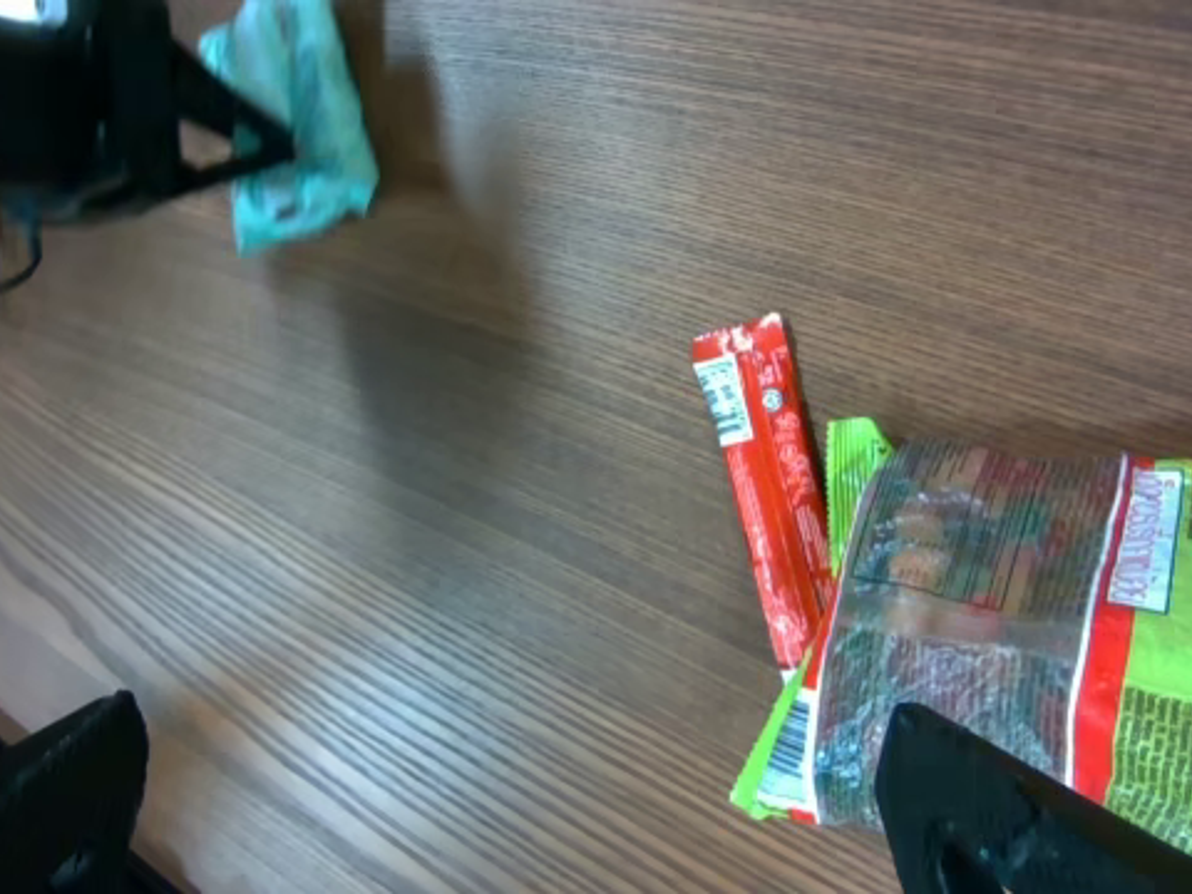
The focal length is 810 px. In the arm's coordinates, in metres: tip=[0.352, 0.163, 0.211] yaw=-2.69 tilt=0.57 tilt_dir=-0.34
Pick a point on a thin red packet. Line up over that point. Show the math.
Thin red packet: at (743, 358)
Going straight down, the gripper lands at: (760, 526)
Error right in the picture ≈ -0.007 m
Error up in the picture ≈ 0.060 m
Picture right, in the arm's axes = (cos(yaw), sin(yaw)) = (cos(-2.69), sin(-2.69)) = (-0.900, -0.436)
Picture up, in the arm's axes = (-sin(yaw), cos(yaw)) = (0.436, -0.900)
Move = error right · picture right + error up · picture up = -0.007 · (-0.900, -0.436) + 0.060 · (0.436, -0.900) = (0.032, -0.051) m
Target = tip + move = (0.352, 0.163) + (0.032, -0.051) = (0.384, 0.112) m
Length of the move = √(0.032² + (-0.051)²) = 0.060 m
Lined up before the move (within 0.02 m)? 0.060 ≥ 0.02, so no
